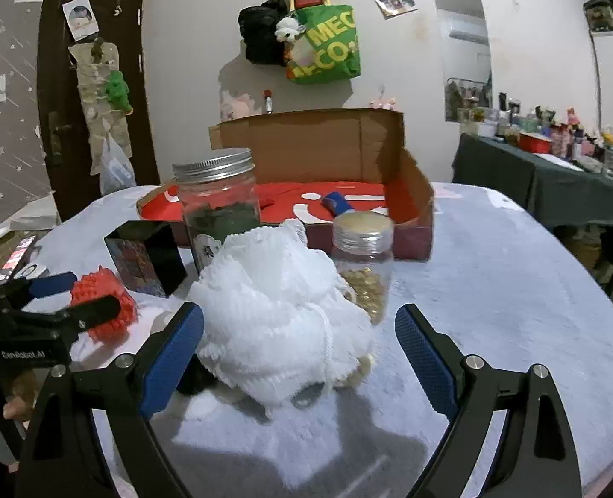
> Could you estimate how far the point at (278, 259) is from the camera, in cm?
12.2 cm
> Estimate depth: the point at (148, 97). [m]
1.276 m
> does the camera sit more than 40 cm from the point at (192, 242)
no
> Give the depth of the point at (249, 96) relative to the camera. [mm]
1215 mm
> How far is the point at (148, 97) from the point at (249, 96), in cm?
74.2 cm
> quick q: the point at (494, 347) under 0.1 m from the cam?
no
